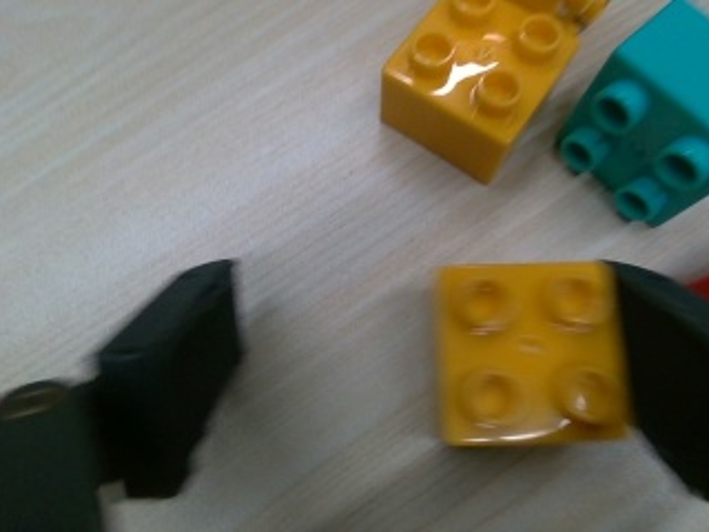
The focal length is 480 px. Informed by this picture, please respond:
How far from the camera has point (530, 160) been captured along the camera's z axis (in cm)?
11.4

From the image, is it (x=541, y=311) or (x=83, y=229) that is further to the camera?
(x=83, y=229)

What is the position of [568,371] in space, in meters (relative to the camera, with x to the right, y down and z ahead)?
(0.036, 0.018, 0.080)

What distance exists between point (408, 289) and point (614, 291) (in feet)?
0.140

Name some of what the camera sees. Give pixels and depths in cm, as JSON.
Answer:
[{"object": "orange brick", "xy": [530, 355], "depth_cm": 8.6}, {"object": "teal brick", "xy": [687, 109], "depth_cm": 8.2}]

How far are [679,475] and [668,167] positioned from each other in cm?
5.5

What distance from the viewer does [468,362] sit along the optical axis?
0.282 feet

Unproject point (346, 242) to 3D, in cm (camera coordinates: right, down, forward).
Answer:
(-0.2, -0.5, 11.1)

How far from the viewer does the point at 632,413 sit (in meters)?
0.075

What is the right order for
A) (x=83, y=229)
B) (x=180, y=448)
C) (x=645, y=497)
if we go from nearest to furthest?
(x=180, y=448) → (x=645, y=497) → (x=83, y=229)

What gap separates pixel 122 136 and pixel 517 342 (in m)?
0.105

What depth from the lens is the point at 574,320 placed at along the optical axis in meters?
0.078

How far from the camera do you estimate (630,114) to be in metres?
0.087

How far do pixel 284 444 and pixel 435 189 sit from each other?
6.6 cm

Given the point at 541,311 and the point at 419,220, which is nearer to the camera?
the point at 541,311

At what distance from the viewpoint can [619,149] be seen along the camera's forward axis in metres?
0.100

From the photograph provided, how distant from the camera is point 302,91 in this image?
0.123 m

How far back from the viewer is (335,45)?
0.126m
